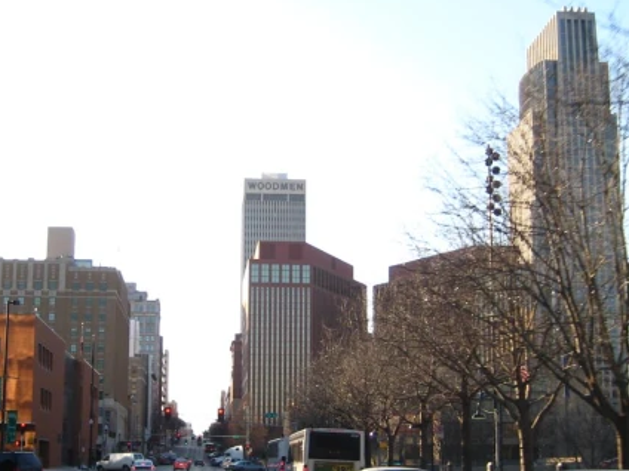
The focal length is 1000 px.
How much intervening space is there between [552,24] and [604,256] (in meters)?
5.92

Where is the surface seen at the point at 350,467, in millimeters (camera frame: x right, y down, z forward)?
(1558, 9998, 42828)

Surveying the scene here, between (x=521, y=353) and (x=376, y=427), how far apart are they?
34.6 meters

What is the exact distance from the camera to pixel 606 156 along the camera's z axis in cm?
2355

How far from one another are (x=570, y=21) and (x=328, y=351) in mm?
49232

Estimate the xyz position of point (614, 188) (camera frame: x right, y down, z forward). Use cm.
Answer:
(684, -106, 2319)

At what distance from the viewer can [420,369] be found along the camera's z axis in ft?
132

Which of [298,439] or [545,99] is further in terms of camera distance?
[298,439]

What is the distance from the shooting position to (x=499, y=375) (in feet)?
124

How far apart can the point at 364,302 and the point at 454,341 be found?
23.5 metres

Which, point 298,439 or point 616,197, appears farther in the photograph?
point 298,439

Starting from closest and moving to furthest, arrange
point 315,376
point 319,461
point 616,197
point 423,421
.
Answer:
point 616,197 < point 319,461 < point 423,421 < point 315,376

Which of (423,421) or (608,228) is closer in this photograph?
(608,228)

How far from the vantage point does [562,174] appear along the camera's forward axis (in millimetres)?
25119

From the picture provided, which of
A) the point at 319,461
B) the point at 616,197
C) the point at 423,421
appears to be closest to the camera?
the point at 616,197

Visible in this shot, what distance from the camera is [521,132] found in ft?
85.5

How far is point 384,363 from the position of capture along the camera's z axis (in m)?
46.3

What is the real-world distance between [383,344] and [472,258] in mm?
14907

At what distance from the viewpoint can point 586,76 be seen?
22227 millimetres

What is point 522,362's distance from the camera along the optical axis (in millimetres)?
34091

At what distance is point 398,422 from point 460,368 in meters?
31.9

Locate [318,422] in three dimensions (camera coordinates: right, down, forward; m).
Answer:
(0.27, 14.07, 74.50)

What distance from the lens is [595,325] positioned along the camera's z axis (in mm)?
26691
